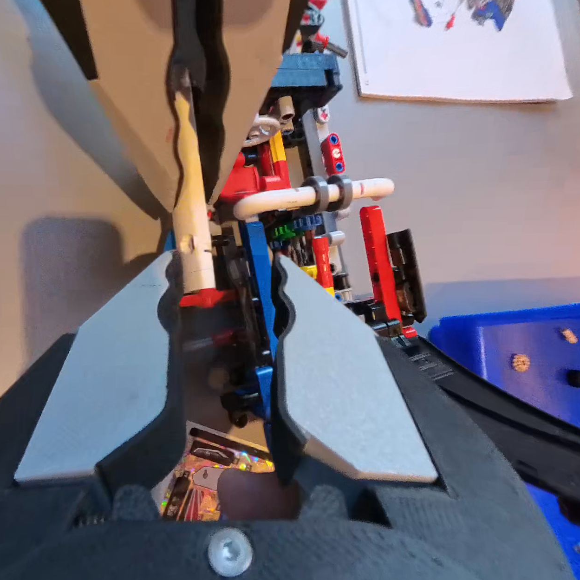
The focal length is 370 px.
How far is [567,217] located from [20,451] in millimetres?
398

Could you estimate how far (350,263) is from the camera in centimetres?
24.8

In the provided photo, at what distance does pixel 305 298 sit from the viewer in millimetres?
111

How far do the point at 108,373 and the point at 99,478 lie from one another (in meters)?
0.025

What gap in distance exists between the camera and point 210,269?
0.154 metres

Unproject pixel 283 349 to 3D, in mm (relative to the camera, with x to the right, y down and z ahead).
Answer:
(-3, 15, 91)

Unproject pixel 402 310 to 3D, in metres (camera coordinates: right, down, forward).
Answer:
(0.052, 0.011, 0.196)

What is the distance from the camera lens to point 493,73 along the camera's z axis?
0.313 m

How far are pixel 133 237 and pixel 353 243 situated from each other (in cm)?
13.6

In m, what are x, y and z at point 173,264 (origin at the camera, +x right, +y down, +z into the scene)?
(-0.041, -0.008, 0.121)

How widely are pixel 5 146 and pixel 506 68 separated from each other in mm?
351

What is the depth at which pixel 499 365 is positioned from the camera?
29.5 cm

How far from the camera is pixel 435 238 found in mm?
281

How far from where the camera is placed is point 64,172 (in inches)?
6.78

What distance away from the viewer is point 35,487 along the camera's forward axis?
0.054 meters

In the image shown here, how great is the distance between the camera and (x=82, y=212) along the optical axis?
175 millimetres

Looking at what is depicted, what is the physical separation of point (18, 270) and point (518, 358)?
12.88 inches
